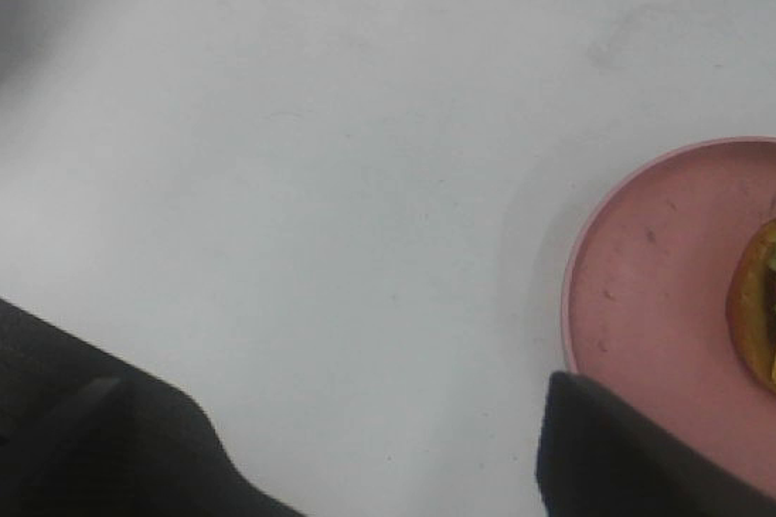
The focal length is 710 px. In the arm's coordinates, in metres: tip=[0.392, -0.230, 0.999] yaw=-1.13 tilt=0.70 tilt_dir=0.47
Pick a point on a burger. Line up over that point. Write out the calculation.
Burger: pixel (766, 305)
Spot straight below the gripper: (338, 466)
Gap right in the picture ≈ 0.203 m
Gap up in the picture ≈ 0.072 m
Picture right, in the arm's axes = (cos(yaw), sin(yaw)) = (cos(-1.13), sin(-1.13)) = (0.427, -0.904)
Picture up, in the arm's axes = (-sin(yaw), cos(yaw)) = (0.904, 0.427)
Move = gap right × picture right + gap up × picture up = 0.203 × (0.427, -0.904) + 0.072 × (0.904, 0.427) = (0.152, -0.153) m
Target = tip + move = (0.392, -0.230) + (0.152, -0.153) = (0.544, -0.383) m
Length of the move = √(0.152² + (-0.153)²) = 0.216 m
Already lined up (within 0.02 m)? 0.216 ≥ 0.02, so no
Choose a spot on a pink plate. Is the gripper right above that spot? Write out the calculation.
Pink plate: pixel (657, 286)
Spot straight below the gripper: (338, 466)
Gap right in the picture ≈ 0.166 m
Gap up in the picture ≈ 0.089 m
Picture right, in the arm's axes = (cos(yaw), sin(yaw)) = (cos(-1.13), sin(-1.13)) = (0.427, -0.904)
Picture up, in the arm's axes = (-sin(yaw), cos(yaw)) = (0.904, 0.427)
Move = gap right × picture right + gap up × picture up = 0.166 × (0.427, -0.904) + 0.089 × (0.904, 0.427) = (0.151, -0.112) m
Target = tip + move = (0.392, -0.230) + (0.151, -0.112) = (0.543, -0.342) m
Length of the move = √(0.151² + (-0.112)²) = 0.188 m
Lined up (within 0.02 m)? 0.188 ≥ 0.02, so no
